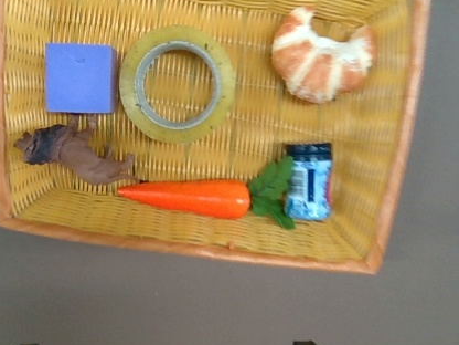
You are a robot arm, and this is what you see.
[request] Not the length, the width: how wide is the purple cube?
[1] 5.8 in
[2] 3.8 in
[3] 1.7 in
[4] 2.5 in
[reply] 4
[request] 3 in: is the tape wider than that?
[1] Yes
[2] No
[reply] 1
[request] Tell me how far it is between the purple cube at (79, 70) and the carrot at (222, 197).
[1] 11.8 in
[2] 7.3 in
[reply] 2
[request] Tell me the distance from the viewpoint to the carrot at (222, 197).
[1] 30.3 in
[2] 90.1 in
[3] 52.3 in
[4] 17.6 in
[reply] 4
